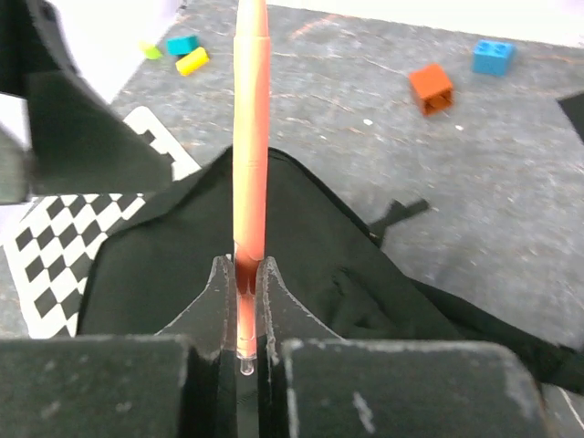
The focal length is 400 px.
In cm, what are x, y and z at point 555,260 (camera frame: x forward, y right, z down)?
(35.2, 22.0, 3.5)

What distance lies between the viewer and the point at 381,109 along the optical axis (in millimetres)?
475

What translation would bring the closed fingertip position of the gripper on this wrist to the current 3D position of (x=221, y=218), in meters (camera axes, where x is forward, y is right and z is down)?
(0.236, -0.054, -0.018)

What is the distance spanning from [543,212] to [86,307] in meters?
0.43

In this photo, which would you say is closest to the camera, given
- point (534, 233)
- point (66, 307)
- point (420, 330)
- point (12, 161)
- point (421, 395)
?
point (421, 395)

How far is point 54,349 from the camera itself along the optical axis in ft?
0.10

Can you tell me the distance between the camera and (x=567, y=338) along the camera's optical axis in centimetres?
32.6

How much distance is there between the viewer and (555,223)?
0.36 meters

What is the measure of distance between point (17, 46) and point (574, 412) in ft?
1.39

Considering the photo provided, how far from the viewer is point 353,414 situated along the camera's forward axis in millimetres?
31

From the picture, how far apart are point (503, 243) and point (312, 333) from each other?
344 millimetres

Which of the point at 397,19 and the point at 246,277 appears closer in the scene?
the point at 246,277

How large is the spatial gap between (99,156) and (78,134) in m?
0.01

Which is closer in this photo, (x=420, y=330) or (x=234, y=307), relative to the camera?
(x=234, y=307)

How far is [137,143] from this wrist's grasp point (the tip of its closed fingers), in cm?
8.2

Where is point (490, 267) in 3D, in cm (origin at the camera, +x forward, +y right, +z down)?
(36.5, 17.4, 4.3)

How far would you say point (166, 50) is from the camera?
0.69m

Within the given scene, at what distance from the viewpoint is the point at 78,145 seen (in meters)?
0.18

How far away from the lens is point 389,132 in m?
0.46

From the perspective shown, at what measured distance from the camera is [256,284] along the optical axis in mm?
113

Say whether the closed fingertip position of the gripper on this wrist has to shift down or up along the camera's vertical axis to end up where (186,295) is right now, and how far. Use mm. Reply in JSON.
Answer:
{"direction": "down", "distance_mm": 52}

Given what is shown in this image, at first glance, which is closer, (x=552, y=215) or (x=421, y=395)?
(x=421, y=395)

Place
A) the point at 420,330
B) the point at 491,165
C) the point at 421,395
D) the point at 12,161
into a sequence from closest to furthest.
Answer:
the point at 421,395 → the point at 12,161 → the point at 420,330 → the point at 491,165

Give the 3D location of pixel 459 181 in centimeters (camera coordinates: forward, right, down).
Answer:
(40.8, 16.5, -3.7)

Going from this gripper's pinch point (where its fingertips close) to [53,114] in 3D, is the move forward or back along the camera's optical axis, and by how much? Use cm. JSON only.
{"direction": "forward", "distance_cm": 3.0}

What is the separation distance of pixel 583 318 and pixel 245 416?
1.083 ft

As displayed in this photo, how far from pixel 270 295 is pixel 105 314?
1.006 feet
